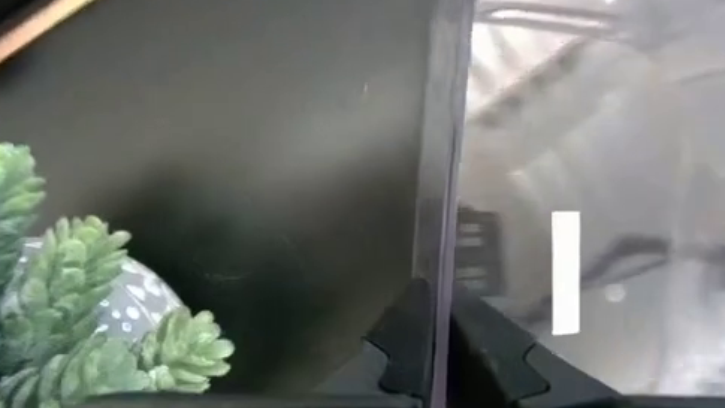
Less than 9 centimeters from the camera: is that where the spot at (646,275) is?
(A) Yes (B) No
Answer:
(B)
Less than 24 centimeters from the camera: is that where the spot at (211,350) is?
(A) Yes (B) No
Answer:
(A)
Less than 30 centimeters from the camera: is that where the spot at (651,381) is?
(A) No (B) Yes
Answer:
(B)
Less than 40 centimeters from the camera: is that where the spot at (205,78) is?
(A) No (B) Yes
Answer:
(B)
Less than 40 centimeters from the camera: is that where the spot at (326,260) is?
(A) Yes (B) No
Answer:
(A)
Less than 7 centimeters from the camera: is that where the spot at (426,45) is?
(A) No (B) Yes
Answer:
(A)
